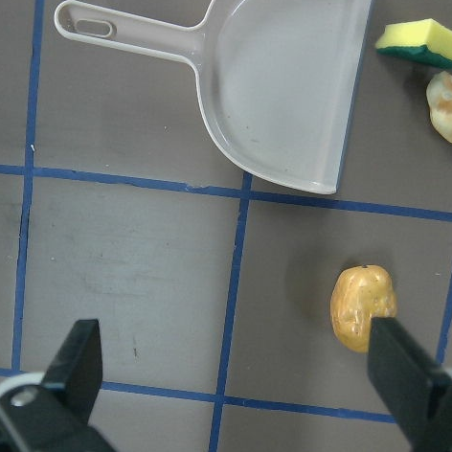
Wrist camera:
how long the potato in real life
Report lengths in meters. In the real world, the longest dimension of the potato is about 0.089 m.
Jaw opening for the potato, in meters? The true width of the potato is 0.063 m.
